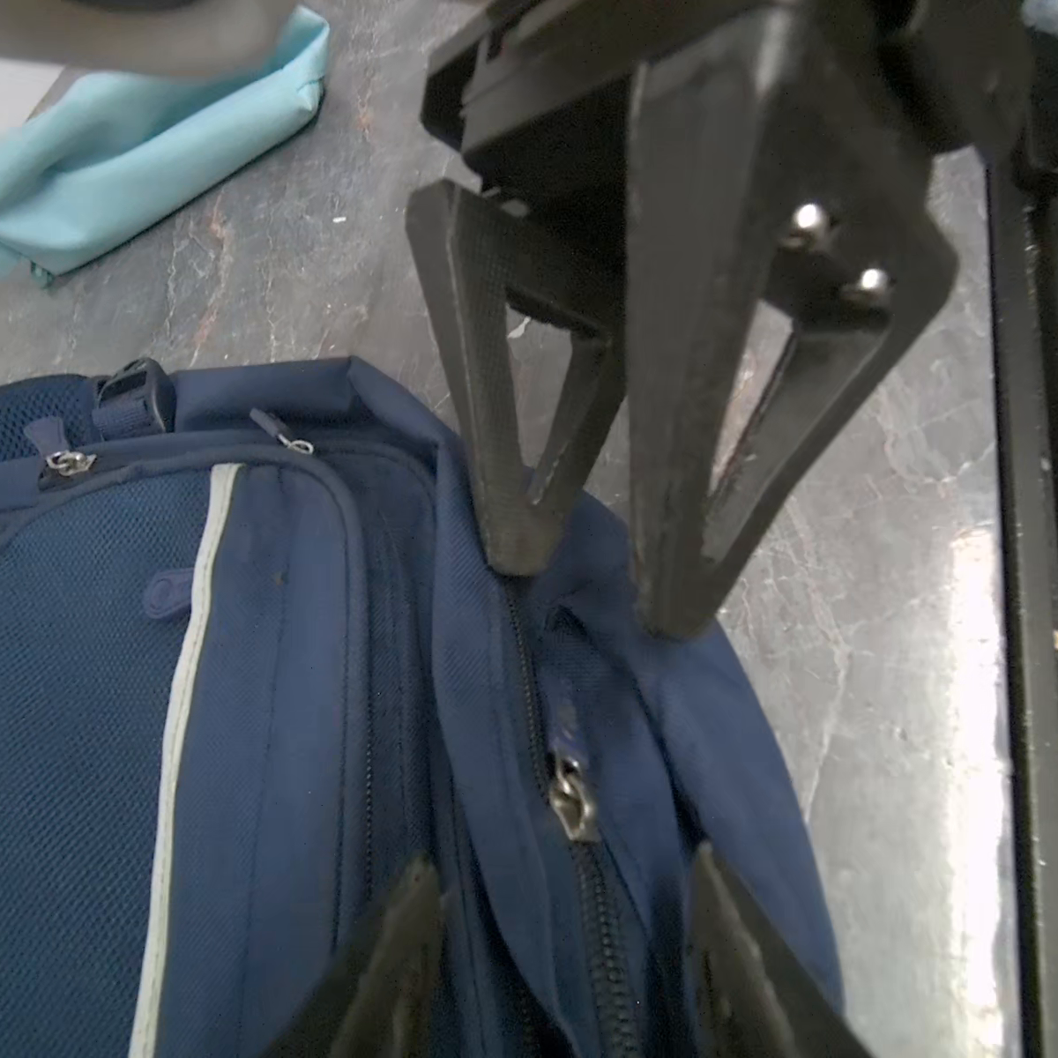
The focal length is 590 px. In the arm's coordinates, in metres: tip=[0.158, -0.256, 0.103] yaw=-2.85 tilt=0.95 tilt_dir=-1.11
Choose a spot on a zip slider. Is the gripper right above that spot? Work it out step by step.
Zip slider: pixel (269, 420)
Going straight down, the gripper lands at: (582, 877)
Error right in the image ≈ -0.110 m
Error up in the image ≈ 0.130 m
Image right, in the arm's axes = (cos(yaw), sin(yaw)) = (cos(-2.85), sin(-2.85)) = (-0.958, -0.287)
Image up, in the arm's axes = (-sin(yaw), cos(yaw)) = (0.287, -0.958)
Move = error right · image right + error up · image up = -0.110 · (-0.958, -0.287) + 0.130 · (0.287, -0.958) = (0.143, -0.093) m
New position = tip + move = (0.158, -0.256) + (0.143, -0.093) = (0.301, -0.349) m
Distance to move = √(0.143² + (-0.093)²) = 0.171 m
Lined up (within 0.02 m)? 0.171 ≥ 0.02, so no
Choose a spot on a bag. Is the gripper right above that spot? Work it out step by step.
Bag: pixel (181, 773)
Going straight down, the gripper lands at: (582, 877)
Error right in the image ≈ -0.107 m
Error up in the image ≈ 0.022 m
Image right, in the arm's axes = (cos(yaw), sin(yaw)) = (cos(-2.85), sin(-2.85)) = (-0.958, -0.287)
Image up, in the arm's axes = (-sin(yaw), cos(yaw)) = (0.287, -0.958)
Move = error right · image right + error up · image up = -0.107 · (-0.958, -0.287) + 0.022 · (0.287, -0.958) = (0.109, 0.010) m
New position = tip + move = (0.158, -0.256) + (0.109, 0.010) = (0.267, -0.246) m
Distance to move = √(0.109² + 0.010²) = 0.109 m
Lined up (within 0.02 m)? 0.109 ≥ 0.02, so no
